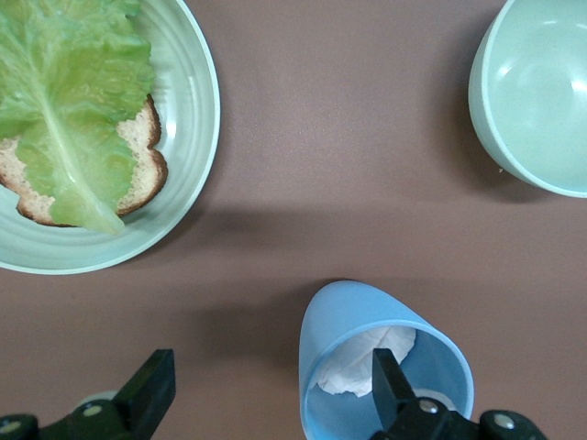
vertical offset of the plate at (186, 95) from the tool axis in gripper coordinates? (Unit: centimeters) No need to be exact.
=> Up 14 cm.
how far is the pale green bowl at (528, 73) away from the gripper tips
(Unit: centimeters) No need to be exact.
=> About 24 cm.
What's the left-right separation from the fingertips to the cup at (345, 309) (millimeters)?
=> Right 36 mm.
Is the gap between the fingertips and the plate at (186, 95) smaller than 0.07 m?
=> No.
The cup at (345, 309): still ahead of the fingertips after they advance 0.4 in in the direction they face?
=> Yes.
